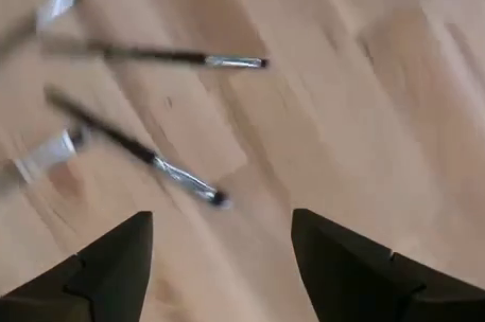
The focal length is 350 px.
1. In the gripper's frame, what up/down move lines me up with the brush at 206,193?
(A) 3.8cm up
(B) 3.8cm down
(B) 3.8cm down
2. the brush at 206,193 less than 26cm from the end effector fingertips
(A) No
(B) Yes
(B) Yes
